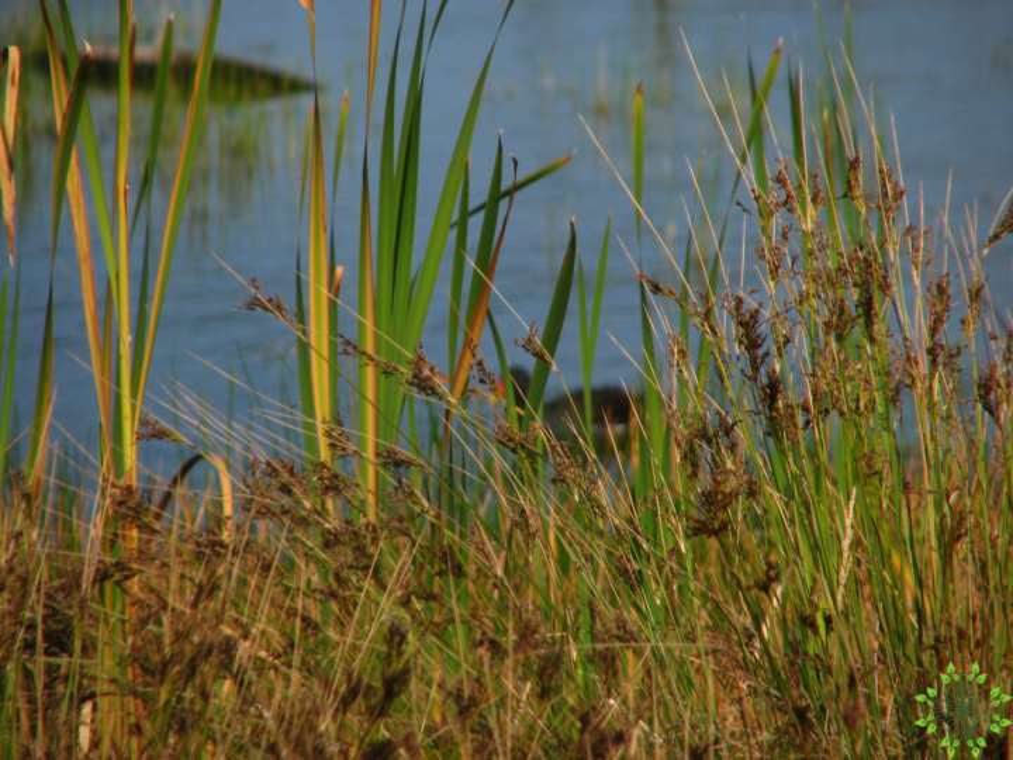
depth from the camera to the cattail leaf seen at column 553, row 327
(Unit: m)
About 2.30 m.

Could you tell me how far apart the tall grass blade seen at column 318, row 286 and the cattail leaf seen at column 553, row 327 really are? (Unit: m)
About 0.42 m.

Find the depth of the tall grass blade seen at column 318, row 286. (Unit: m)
About 2.26 m.

